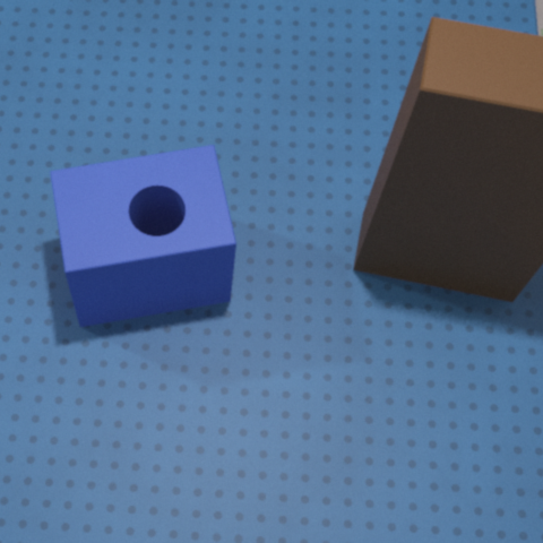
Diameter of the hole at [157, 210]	1.0 inches
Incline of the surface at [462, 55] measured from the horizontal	0 degrees
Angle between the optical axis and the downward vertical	24 degrees
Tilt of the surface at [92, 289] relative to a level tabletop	90 degrees
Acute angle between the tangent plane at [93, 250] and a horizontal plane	0 degrees
